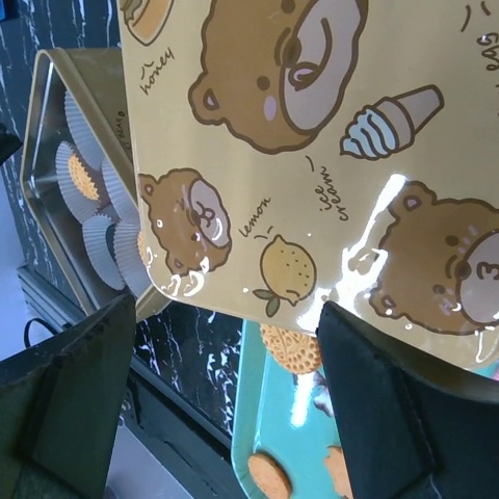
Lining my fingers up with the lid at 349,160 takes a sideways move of 5.1 cm right.
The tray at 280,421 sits 19.7 cm from the gripper's fingertips.
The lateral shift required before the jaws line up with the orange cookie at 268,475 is 3.6 cm right.
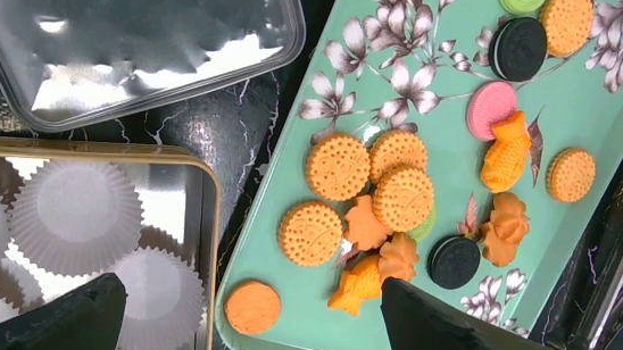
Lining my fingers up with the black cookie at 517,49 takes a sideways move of 19.3 cm right.
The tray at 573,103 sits 37.2 cm from the gripper's fingertips.
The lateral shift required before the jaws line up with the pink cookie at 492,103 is 18.0 cm right.
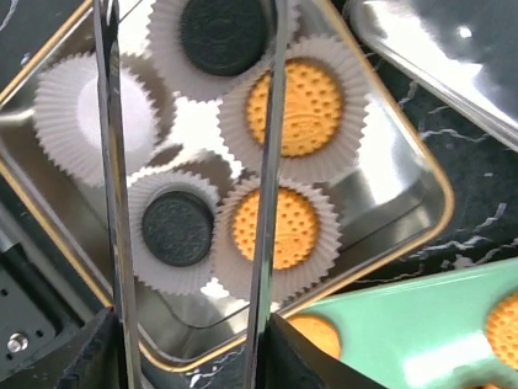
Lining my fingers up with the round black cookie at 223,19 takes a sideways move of 1.6 cm right.
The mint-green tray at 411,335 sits 19.2 cm from the gripper's fingertips.
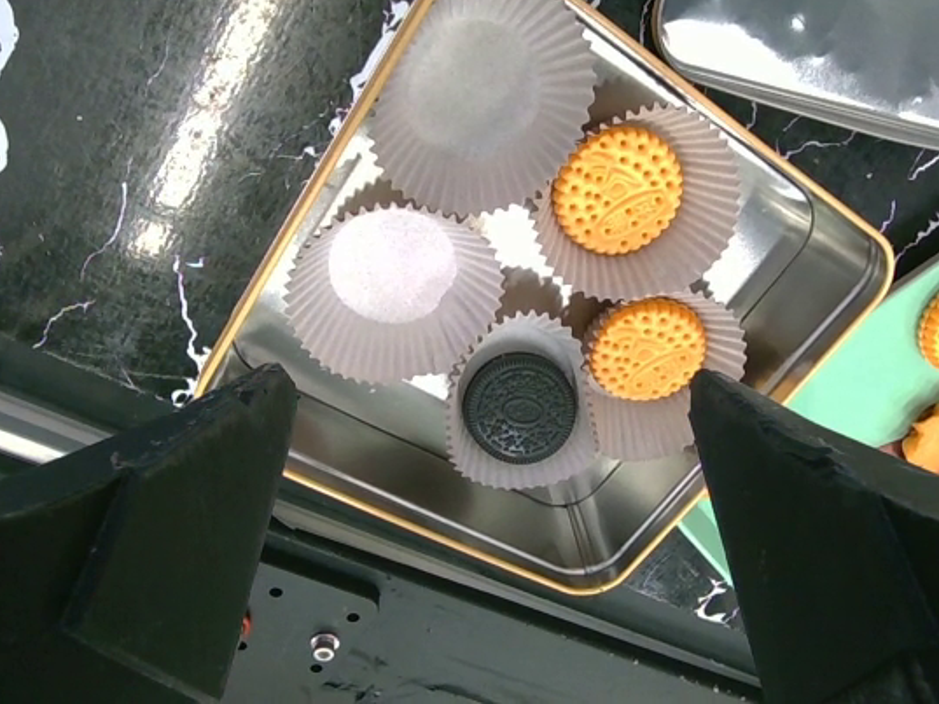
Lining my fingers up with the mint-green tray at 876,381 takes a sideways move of 17.5 cm right.
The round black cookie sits 13.0 cm from the gripper's fingertips.
